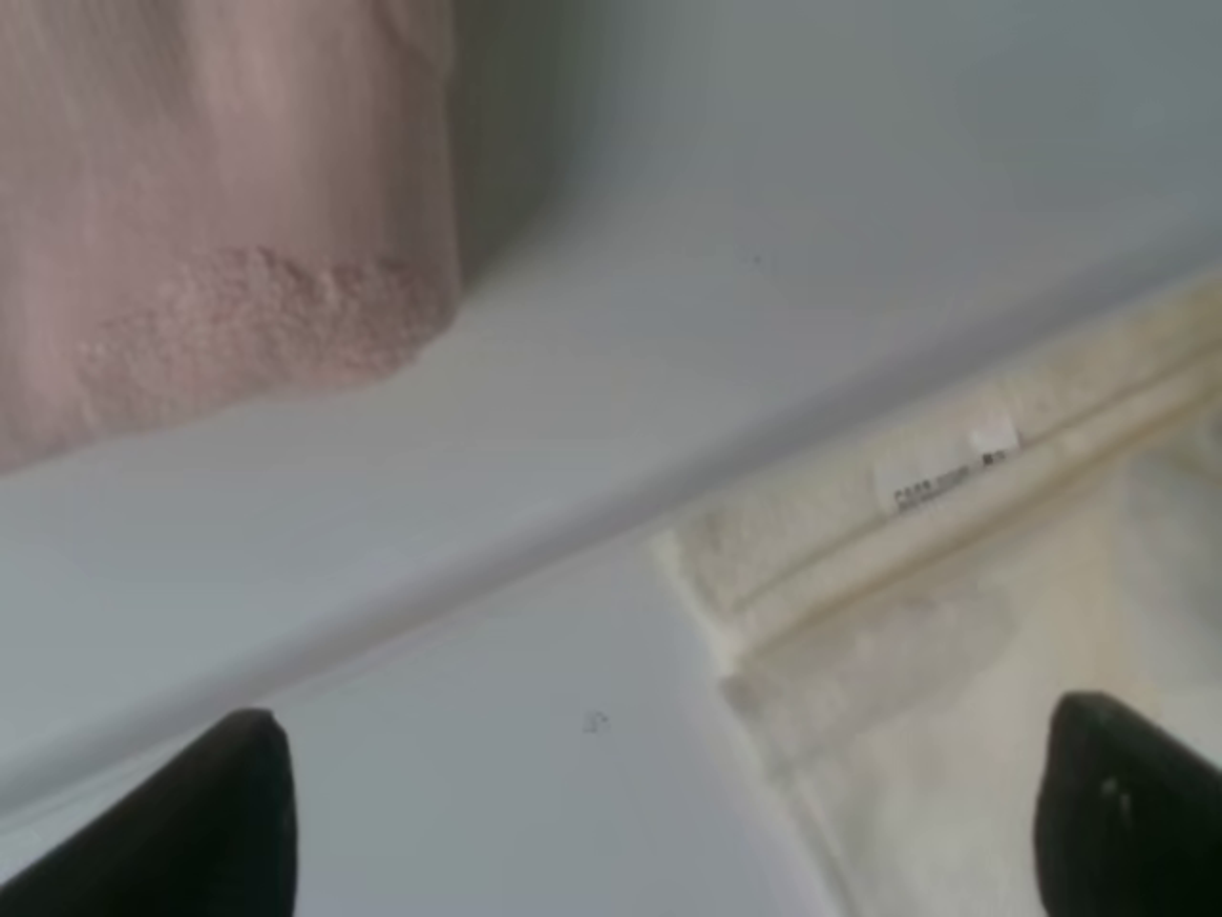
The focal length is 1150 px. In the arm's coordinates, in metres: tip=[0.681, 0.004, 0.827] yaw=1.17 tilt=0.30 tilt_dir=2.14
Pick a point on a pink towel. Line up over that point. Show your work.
Pink towel: at (226, 209)
Spot straight below the gripper: (554, 553)
Offset right in the image ≈ -0.047 m
Offset up in the image ≈ 0.058 m
Image right, in the arm's axes = (cos(yaw), sin(yaw)) = (cos(1.17), sin(1.17)) = (0.390, 0.921)
Image up, in the arm's axes = (-sin(yaw), cos(yaw)) = (-0.921, 0.390)
Move = offset right · image right + offset up · image up = -0.047 · (0.390, 0.921) + 0.058 · (-0.921, 0.390) = (-0.072, -0.021) m
New position = tip + move = (0.681, 0.004) + (-0.072, -0.021) = (0.609, -0.017) m
Distance to move = √((-0.072)² + (-0.021)²) = 0.075 m
Already lined up (within 0.02 m)? 0.075 ≥ 0.02, so no
